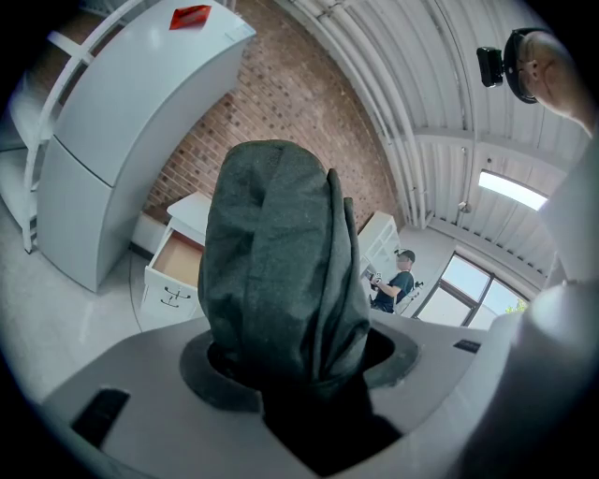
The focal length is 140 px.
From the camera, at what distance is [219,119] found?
0.76 m

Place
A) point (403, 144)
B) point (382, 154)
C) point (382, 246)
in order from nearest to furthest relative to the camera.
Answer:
point (403, 144), point (382, 154), point (382, 246)

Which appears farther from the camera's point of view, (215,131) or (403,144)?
(403,144)

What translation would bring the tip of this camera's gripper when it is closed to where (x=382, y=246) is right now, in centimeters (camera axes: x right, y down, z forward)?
(117.5, 7.8, 180.3)

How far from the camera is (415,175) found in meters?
1.56

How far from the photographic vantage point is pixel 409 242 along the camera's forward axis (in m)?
2.42

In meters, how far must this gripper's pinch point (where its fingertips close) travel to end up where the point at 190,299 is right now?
0.67

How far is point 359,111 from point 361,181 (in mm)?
819

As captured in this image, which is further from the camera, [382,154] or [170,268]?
[382,154]

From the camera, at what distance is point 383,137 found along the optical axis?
144.6cm

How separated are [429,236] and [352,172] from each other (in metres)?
2.19

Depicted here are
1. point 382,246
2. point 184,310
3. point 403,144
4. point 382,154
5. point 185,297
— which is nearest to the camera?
point 185,297

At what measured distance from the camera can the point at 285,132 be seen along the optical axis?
101.9 centimetres

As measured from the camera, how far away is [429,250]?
7.022 feet

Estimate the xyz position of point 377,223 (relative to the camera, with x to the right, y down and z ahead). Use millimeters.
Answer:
(1055, -201, 1825)

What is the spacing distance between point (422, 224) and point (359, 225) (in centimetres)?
148.0

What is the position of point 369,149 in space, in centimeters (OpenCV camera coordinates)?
(82.6, -108.3, 147.2)

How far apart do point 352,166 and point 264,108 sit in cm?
107.6

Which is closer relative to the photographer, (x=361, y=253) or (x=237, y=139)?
(x=237, y=139)

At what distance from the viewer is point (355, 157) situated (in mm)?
1436

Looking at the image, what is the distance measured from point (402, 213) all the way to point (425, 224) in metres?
0.51

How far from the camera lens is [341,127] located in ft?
3.94

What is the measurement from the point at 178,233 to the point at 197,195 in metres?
0.36

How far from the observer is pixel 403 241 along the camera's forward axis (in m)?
2.50

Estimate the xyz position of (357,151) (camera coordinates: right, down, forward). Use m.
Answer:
(0.646, -0.993, 1.414)

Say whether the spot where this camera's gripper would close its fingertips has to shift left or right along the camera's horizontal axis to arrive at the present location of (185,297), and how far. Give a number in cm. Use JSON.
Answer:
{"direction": "left", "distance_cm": 50.0}

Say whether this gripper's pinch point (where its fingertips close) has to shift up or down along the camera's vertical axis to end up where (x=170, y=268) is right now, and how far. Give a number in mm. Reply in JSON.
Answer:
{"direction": "down", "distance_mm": 92}
